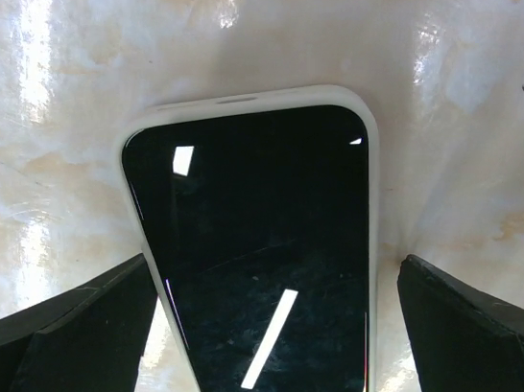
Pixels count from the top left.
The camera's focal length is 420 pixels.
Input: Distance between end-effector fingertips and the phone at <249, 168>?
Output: around 1.8in
